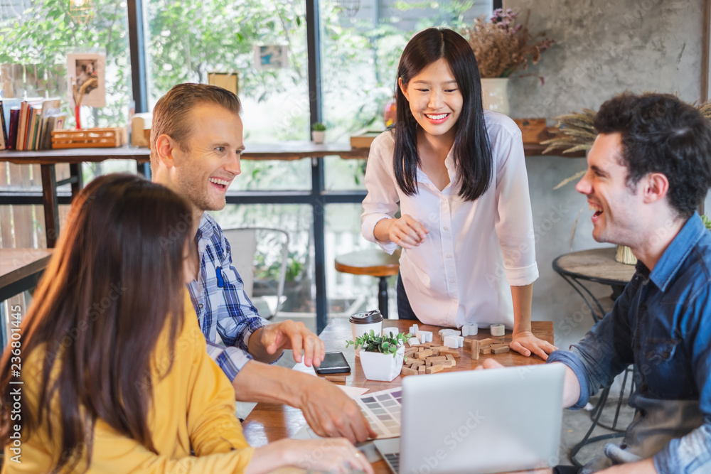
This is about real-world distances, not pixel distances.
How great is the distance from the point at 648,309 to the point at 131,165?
3.39 m

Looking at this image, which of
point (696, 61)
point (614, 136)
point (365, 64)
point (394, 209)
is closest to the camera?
point (614, 136)

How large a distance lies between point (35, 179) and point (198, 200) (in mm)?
2766

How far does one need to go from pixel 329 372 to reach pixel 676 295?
80 centimetres

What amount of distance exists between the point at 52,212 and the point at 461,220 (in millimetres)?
2612

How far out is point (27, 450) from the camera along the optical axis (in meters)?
1.15

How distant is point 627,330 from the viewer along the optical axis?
1.54 m

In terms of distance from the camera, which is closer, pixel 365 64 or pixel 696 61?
pixel 696 61

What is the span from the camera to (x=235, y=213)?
4066 millimetres

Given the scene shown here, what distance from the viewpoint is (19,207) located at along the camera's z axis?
4.05m

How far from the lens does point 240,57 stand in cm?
393

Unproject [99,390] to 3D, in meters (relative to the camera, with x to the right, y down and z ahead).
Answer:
(-0.41, 0.25, 1.09)

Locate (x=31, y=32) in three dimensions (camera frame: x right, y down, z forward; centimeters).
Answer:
(-189, -119, 395)

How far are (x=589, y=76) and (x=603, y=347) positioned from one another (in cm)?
217

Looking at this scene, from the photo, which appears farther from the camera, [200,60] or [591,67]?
[200,60]

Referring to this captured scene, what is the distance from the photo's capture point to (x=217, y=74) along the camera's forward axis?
3684 mm

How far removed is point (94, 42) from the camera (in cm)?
395

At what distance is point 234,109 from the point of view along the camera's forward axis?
6.03 ft

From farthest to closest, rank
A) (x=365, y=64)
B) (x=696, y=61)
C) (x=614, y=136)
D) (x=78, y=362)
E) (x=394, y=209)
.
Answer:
(x=365, y=64)
(x=696, y=61)
(x=394, y=209)
(x=614, y=136)
(x=78, y=362)

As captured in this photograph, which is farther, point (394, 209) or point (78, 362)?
point (394, 209)

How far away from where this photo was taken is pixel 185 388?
1.32 meters

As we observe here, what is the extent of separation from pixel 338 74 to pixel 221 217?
1.10 metres

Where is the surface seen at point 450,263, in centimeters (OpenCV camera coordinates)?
(29, 8, 205)
